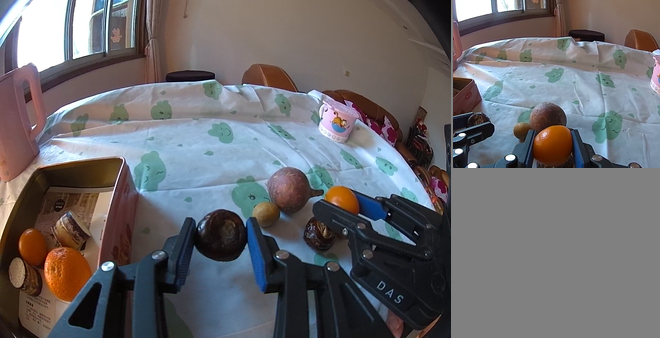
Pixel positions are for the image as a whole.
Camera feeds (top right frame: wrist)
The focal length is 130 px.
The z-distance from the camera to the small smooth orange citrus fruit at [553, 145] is 3.5 in.
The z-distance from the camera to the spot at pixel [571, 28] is 95.0 in.
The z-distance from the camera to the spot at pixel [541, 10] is 75.3 in.
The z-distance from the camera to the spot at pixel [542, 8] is 75.7 in.
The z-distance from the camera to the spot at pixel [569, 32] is 77.4 in.
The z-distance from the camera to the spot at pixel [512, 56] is 15.5 in.
